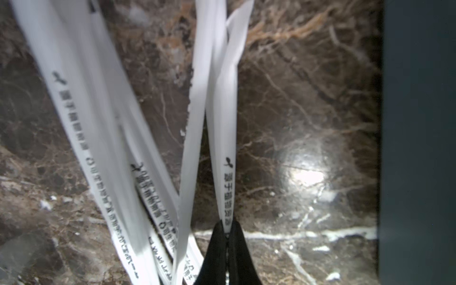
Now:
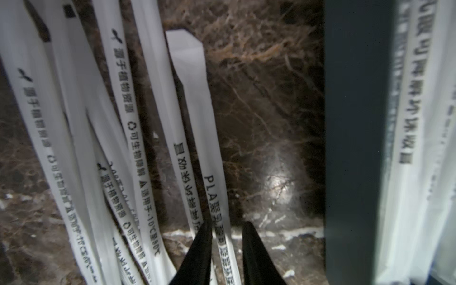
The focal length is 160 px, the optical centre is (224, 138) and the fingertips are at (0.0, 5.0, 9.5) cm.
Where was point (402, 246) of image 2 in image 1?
out of view
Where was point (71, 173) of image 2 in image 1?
[109, 174]
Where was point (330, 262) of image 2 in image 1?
[386, 267]
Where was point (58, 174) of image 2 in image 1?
[96, 176]
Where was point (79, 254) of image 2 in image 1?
[121, 252]
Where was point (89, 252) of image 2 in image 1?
[130, 250]
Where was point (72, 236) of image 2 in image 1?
[113, 235]
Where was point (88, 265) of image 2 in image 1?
[130, 262]
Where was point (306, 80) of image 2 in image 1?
[358, 54]
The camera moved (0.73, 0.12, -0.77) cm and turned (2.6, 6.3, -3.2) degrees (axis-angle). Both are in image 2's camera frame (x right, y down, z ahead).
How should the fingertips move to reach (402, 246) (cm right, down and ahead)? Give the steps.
In image 1: out of view, so can't triangulate
Depth by eye ~ 8.7 cm
Right of the camera ~ 9.7 cm
Down from the camera ~ 5.5 cm
Offset = (right, down, depth) - fingertips = (9.7, 5.5, 8.7) - (0.0, 5.0, 9.5) = (9.7, 0.5, -0.8) cm
Is that point where the fingertips would close? no
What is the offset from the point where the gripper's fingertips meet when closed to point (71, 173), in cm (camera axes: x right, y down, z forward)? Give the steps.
In image 1: (109, 174)
Lens distortion: small
Corrected for the turn = (109, 174) rotated by (-2.6, -6.3, 3.2) degrees = (76, 178)
Shift in x = 76 - 71 = 5 px, too small to triangulate
Depth by eye ~ 8.3 cm
Right of the camera = (x - centre x) * depth / focal length = (71 - 224) * 8.3 / 160 = -7.9 cm
Down from the camera = (y - centre y) * depth / focal length = (173 - 138) * 8.3 / 160 = 1.8 cm
Offset = (right, down, depth) - fingertips = (-7.9, 1.8, 8.3) - (0.0, 5.0, 9.5) = (-7.9, -3.2, -1.2) cm
Is that point where the fingertips would close? no
